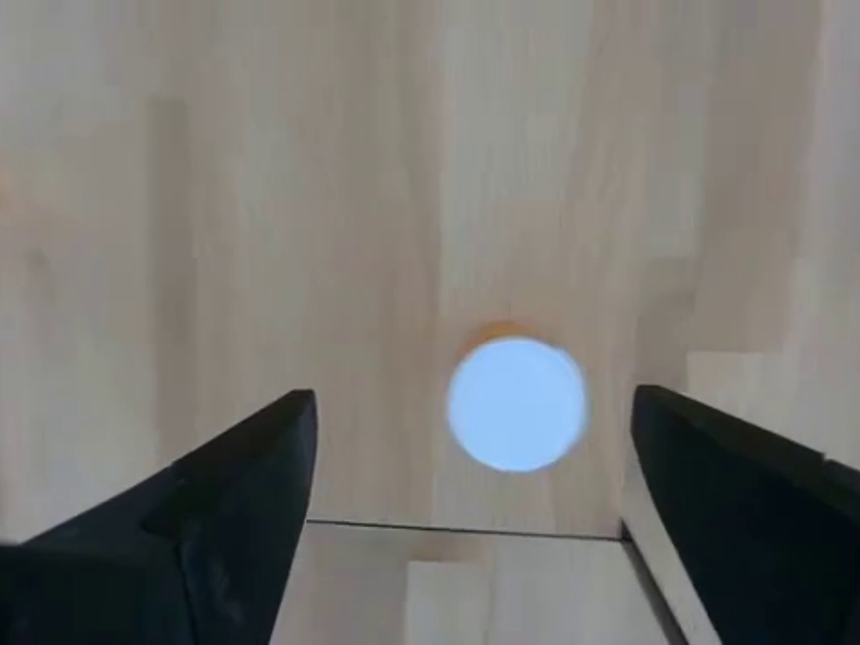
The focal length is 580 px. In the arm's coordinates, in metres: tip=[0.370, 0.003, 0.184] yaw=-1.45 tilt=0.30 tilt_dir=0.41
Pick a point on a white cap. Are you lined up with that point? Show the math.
White cap: at (518, 400)
Spot straight below the gripper: (476, 358)
Gap right in the picture ≈ 0.013 m
Gap up in the picture ≈ -0.014 m
Picture right, in the arm's axes = (cos(yaw), sin(yaw)) = (cos(-1.45), sin(-1.45)) = (0.121, -0.993)
Picture up, in the arm's axes = (-sin(yaw), cos(yaw)) = (0.993, 0.121)
Move = gap right × picture right + gap up × picture up = 0.013 × (0.121, -0.993) + (-0.014) × (0.993, 0.121) = (-0.012, -0.015) m
Target = tip + move = (0.370, 0.003) + (-0.012, -0.015) = (0.358, -0.012) m
Distance to move = √((-0.012)² + (-0.015)²) = 0.019 m
Lined up (within 0.02 m)? 0.019 < 0.02, so yes
